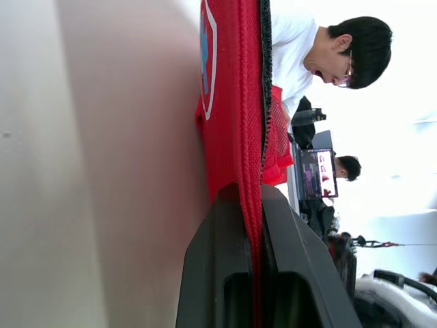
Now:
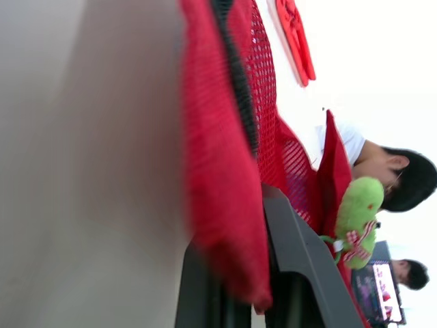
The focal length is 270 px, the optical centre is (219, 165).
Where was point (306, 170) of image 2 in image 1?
hidden
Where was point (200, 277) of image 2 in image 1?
on the gripper
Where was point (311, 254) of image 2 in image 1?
on the gripper
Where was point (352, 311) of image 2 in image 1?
on the gripper
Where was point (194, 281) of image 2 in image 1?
on the gripper
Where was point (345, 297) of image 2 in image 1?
on the gripper
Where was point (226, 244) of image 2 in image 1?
moved
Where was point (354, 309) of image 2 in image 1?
on the gripper
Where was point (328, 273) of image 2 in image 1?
on the gripper
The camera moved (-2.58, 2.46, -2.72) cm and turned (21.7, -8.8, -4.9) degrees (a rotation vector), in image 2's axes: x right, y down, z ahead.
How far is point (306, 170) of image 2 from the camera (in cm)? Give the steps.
In image 1: hidden, so can't triangulate
Estimated depth ~ 22.6 cm
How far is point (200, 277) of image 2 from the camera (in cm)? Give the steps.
In image 1: it moves with the camera, so can't triangulate
Estimated depth ~ 6.2 cm
